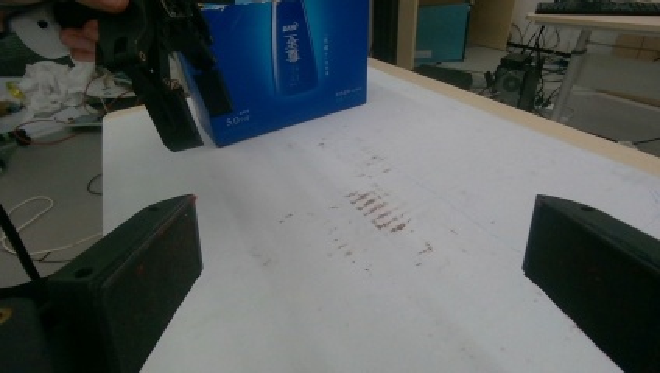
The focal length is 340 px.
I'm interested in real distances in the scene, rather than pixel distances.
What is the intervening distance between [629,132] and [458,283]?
2.407 meters

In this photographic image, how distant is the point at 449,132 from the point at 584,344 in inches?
12.21

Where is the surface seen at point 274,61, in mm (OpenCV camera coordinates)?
(-75, -174, 466)

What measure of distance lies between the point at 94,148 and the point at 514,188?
2524 mm

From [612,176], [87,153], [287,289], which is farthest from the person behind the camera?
[87,153]

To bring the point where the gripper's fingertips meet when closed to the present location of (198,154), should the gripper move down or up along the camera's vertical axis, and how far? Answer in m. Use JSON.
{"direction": "up", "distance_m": 0.054}

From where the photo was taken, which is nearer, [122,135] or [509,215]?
[509,215]

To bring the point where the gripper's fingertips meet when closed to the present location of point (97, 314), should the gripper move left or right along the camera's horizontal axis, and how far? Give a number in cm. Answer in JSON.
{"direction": "left", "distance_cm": 4.7}

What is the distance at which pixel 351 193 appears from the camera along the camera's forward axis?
37.1 centimetres

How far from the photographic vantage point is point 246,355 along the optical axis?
0.776 feet

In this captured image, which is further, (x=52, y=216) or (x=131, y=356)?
(x=52, y=216)

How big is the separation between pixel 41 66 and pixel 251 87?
10.819 ft

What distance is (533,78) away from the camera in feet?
5.904

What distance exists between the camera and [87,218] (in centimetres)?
157.2

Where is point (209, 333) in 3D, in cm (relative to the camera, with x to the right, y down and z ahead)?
(-9.0, 11.0, 25.3)

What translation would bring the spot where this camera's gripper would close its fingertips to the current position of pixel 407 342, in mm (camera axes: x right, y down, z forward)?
(44, 99, 119)

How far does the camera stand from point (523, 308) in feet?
0.794

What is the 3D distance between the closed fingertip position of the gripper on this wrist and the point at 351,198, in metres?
0.254

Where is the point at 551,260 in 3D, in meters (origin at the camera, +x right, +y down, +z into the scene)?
(0.057, 0.019, 0.086)

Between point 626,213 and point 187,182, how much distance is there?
1.528 feet

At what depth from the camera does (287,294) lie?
273mm

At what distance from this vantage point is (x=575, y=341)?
0.718 feet

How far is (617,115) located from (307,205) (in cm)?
258.5

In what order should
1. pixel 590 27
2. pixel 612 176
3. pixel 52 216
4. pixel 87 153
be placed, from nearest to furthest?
pixel 612 176 < pixel 590 27 < pixel 52 216 < pixel 87 153

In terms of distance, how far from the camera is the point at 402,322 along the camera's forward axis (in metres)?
0.243

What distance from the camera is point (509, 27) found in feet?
10.939

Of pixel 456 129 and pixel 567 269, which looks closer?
pixel 567 269
